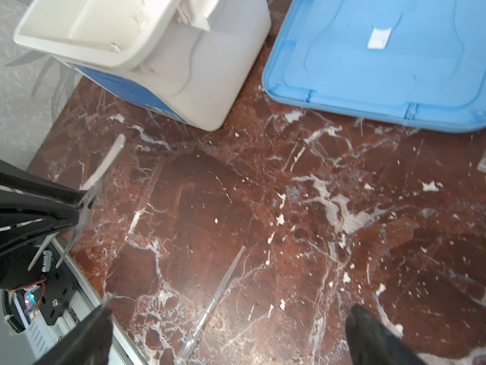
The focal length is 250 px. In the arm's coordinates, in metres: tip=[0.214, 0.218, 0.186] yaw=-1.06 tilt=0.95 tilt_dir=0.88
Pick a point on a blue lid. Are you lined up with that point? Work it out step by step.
Blue lid: at (453, 11)
Spot straight below the gripper: (307, 295)
Gap right in the picture ≈ 0.186 m
Gap up in the picture ≈ 0.259 m
Picture right, in the arm's axes = (cos(yaw), sin(yaw)) = (cos(-1.06), sin(-1.06)) = (0.489, -0.872)
Picture up, in the arm's axes = (-sin(yaw), cos(yaw)) = (0.872, 0.489)
Move = gap right × picture right + gap up × picture up = 0.186 × (0.489, -0.872) + 0.259 × (0.872, 0.489) = (0.317, -0.036) m
Goal = tip + move = (0.214, 0.218) + (0.317, -0.036) = (0.531, 0.182) m
Distance to move = √(0.317² + (-0.036)²) = 0.319 m
Lined up (within 0.02 m)? 0.319 ≥ 0.02, so no
